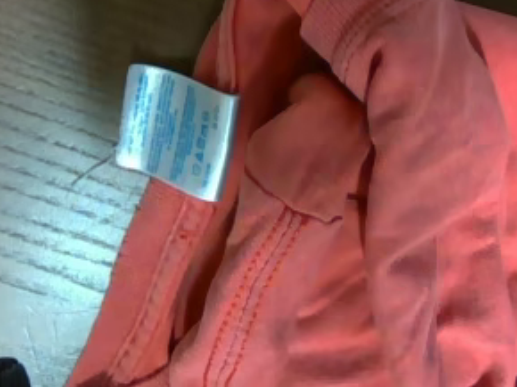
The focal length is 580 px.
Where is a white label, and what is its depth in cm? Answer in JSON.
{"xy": [177, 132], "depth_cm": 16.6}
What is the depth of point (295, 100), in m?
0.162
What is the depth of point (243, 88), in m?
0.162
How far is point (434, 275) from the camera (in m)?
0.168
